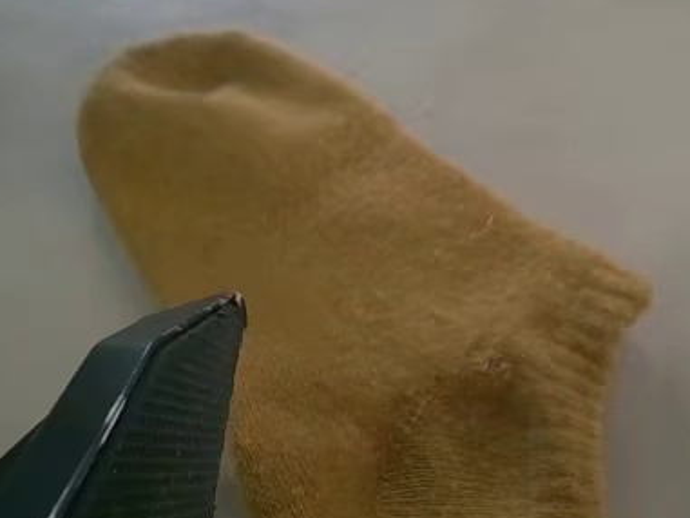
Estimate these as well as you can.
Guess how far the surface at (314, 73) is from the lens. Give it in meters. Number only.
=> 0.187
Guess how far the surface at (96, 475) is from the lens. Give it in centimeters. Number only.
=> 6.3
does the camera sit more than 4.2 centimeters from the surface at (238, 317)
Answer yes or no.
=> yes
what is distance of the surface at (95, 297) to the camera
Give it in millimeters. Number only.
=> 163
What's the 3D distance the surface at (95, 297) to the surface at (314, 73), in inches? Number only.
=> 3.1
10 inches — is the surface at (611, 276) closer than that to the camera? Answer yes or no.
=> yes
